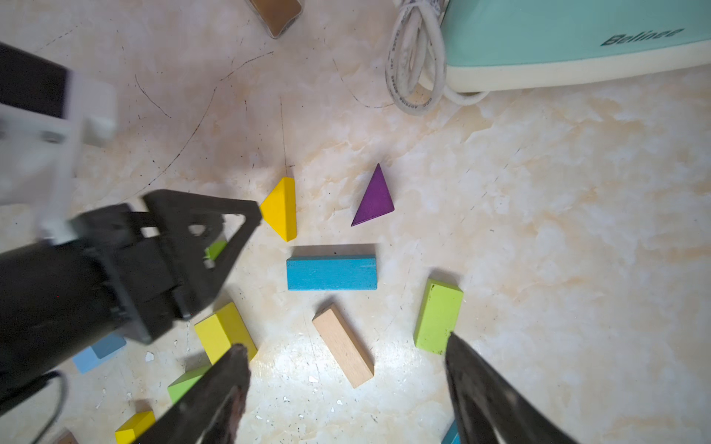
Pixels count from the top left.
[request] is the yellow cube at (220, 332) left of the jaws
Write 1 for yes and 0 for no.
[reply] 1
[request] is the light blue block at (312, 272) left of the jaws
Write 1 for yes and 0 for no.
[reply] 1
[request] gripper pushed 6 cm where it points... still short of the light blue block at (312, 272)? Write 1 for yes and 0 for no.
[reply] 1
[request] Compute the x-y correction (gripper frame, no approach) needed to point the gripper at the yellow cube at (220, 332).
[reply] The sideways and vertical offset from the gripper's axis to the yellow cube at (220, 332) is 12.8 cm to the left and 12.0 cm down.
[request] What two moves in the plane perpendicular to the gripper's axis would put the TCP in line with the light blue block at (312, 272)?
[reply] Shift 3.7 cm to the left and 7.0 cm down.
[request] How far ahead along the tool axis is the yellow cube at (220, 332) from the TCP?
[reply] Still 11.0 cm.
